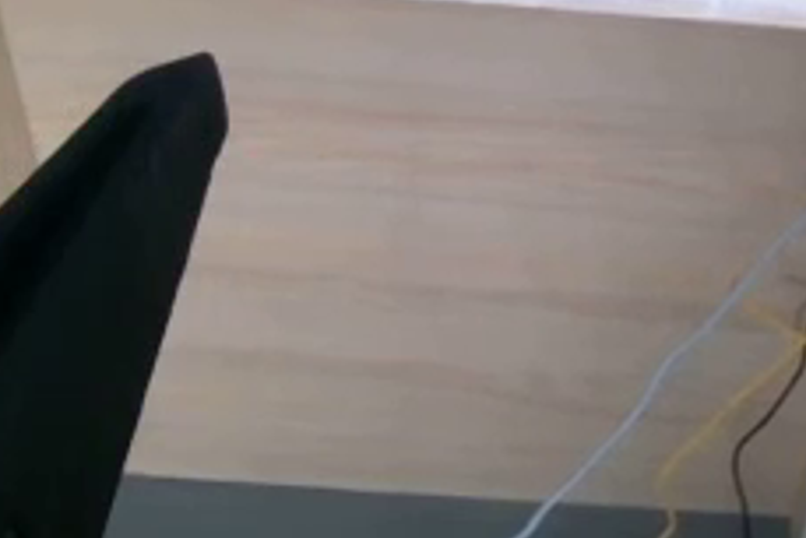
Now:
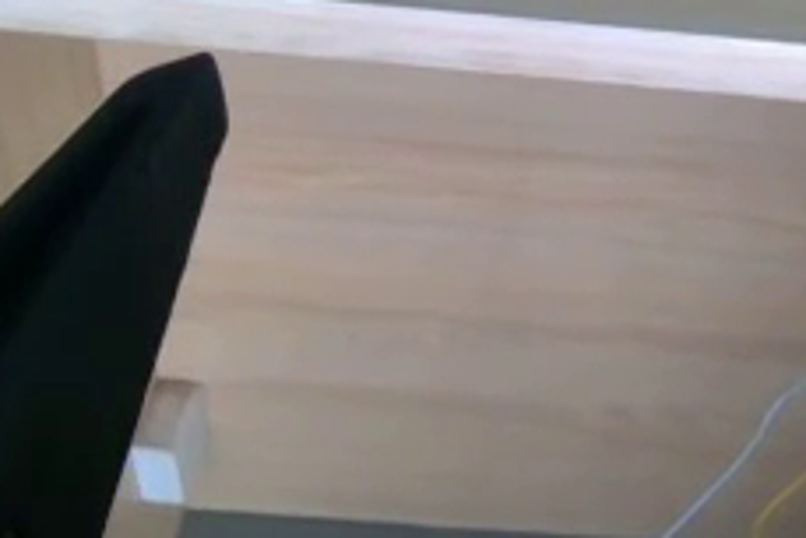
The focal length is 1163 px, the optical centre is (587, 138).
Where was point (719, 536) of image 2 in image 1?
[622, 498]
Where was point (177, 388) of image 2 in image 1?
hidden
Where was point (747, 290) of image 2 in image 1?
[641, 251]
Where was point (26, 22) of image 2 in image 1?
out of view
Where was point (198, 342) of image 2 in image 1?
hidden
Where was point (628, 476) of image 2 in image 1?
[541, 438]
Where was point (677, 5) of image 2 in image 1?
out of view
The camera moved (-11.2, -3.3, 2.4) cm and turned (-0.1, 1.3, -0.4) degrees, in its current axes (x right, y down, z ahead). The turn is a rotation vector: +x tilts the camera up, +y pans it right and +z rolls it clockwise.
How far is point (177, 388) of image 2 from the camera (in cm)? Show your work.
In image 1: hidden, so can't triangulate
Estimated depth ≈ 107.5 cm
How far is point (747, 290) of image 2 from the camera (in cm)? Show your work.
In image 1: (641, 251)
Lens distortion: small
Without the rotation = (641, 251) rotated by (0.1, -1.3, 0.4) degrees = (614, 249)
Disparity in x = 614 − 747 = -133 px
Pixels from centre = 614 − 587 = 27 px
Depth = (focal length × move right − pixels from centre × move ahead) / disparity = (1163 × (-11.2) − 27 × 2.4) / (-133) = (-13025.6 − 64.8) / (-133) = -13090.4 / (-133) = 98.4 cm
